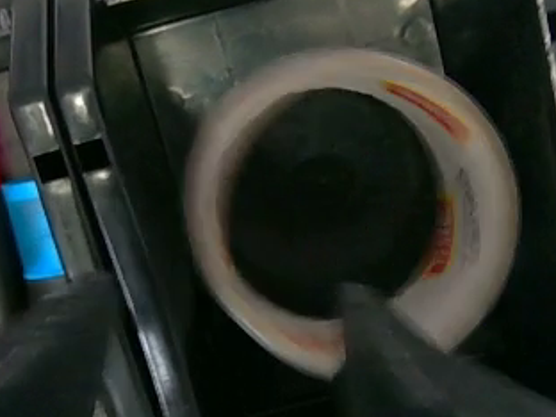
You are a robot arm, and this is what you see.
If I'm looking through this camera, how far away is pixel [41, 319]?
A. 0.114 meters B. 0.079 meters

A. 0.114 meters

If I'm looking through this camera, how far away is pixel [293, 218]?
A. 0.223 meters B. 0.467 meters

A. 0.223 meters

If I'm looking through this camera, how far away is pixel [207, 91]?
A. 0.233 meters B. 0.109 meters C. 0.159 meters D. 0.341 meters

A. 0.233 meters

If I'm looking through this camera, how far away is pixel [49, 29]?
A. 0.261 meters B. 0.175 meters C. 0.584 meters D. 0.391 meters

B. 0.175 meters

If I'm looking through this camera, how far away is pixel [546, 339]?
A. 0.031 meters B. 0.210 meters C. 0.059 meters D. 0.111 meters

B. 0.210 meters

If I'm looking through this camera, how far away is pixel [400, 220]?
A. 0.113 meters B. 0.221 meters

B. 0.221 meters

